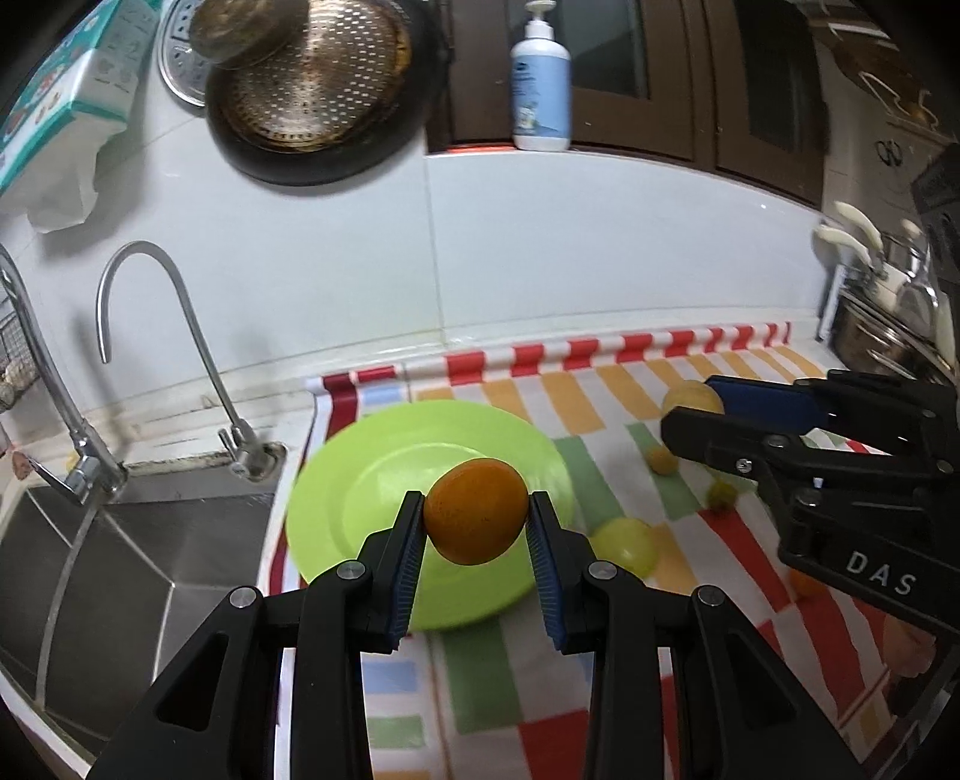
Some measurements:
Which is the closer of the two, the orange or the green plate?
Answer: Pretty sure it's the orange.
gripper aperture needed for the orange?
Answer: Around 1.4 inches across.
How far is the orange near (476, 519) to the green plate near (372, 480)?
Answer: About 8.4 inches.
